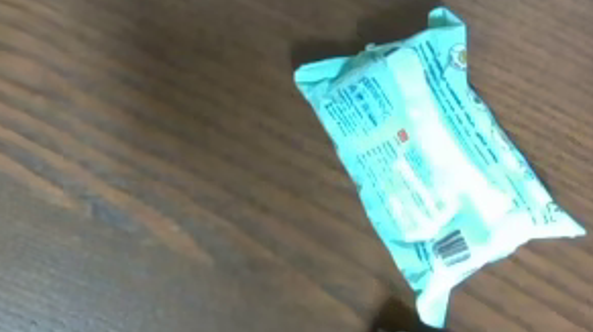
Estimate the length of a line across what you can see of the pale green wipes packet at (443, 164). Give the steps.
Actual size: about 10.0 cm
Endpoints: (381, 46), (495, 260)
Size in pixels = sqrt((495 - 381)^2 + (260 - 46)^2) = 242 px
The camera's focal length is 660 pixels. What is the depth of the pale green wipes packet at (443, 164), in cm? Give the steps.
Distance from the camera = focal length * actual size / size in pixels = 660 * 10.0 / 242 = 27.3 cm
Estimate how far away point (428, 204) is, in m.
0.277
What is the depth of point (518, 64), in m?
0.322
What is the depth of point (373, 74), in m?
0.282
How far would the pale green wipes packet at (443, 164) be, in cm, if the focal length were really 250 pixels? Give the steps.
Distance from the camera = focal length * actual size / size in pixels = 250 * 10.0 / 242 = 10.3 cm
